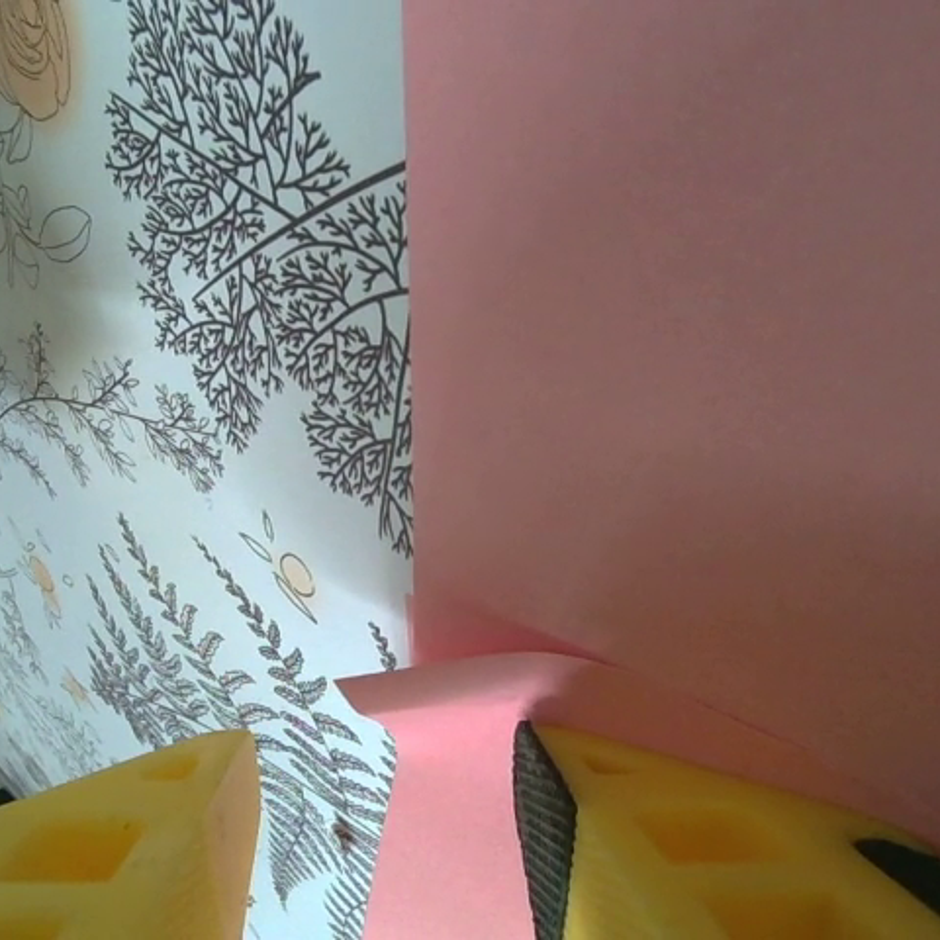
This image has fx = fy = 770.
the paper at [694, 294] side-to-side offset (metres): right by 0.023
